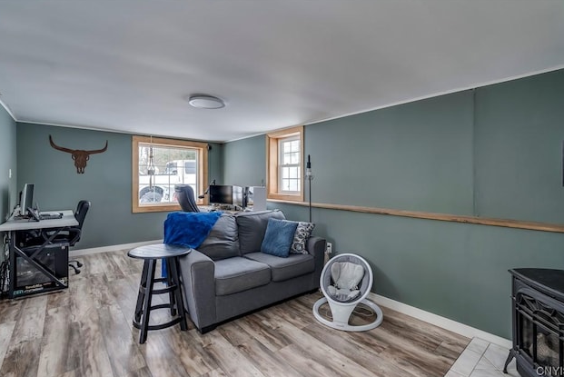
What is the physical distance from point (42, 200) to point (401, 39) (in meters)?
5.36

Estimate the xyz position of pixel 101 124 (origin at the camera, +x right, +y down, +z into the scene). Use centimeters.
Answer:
(-288, -101, 437)

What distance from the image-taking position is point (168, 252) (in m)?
2.40

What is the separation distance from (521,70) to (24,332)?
181 inches

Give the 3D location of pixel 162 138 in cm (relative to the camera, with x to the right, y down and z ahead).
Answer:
(-237, -99, 541)

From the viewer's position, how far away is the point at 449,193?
2592 mm

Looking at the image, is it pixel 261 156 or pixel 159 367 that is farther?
pixel 261 156

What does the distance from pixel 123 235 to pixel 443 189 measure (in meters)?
5.19

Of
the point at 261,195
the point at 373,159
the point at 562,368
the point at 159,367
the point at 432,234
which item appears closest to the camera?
the point at 562,368

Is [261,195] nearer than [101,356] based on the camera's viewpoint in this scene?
No

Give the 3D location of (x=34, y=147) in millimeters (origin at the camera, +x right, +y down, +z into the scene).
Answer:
(-3844, -637, 4270)

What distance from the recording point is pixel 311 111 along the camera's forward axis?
3.38 m

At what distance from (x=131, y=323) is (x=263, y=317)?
1.23 metres

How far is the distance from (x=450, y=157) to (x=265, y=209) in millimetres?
2683

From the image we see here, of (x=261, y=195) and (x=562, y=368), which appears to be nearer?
(x=562, y=368)

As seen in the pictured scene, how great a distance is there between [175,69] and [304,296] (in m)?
2.71

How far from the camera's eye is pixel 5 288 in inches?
122

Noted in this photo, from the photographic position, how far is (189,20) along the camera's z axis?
1.49 metres

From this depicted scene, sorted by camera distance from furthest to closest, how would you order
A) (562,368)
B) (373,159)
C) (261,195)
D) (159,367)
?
(261,195), (373,159), (159,367), (562,368)

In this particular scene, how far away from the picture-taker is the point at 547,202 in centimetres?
208

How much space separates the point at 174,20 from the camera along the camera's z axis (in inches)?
58.6

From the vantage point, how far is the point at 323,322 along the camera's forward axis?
2.59 metres

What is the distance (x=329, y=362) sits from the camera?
206 centimetres
